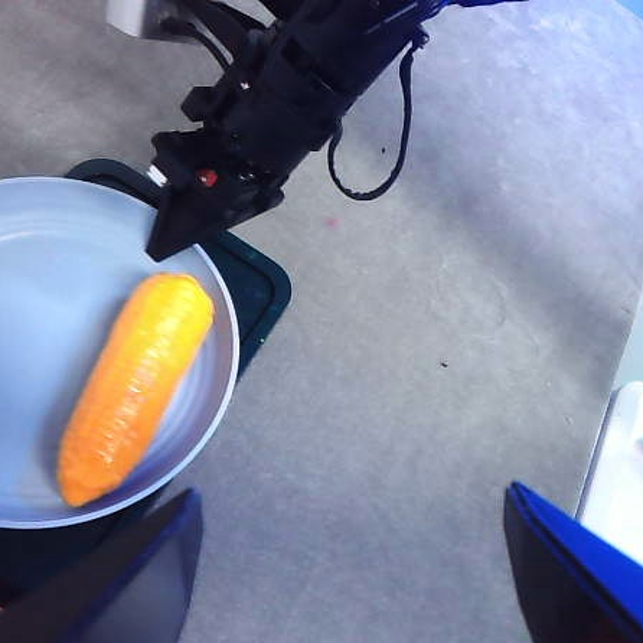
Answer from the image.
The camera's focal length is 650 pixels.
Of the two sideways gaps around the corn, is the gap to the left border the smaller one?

yes

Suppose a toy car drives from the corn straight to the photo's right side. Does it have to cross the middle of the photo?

yes

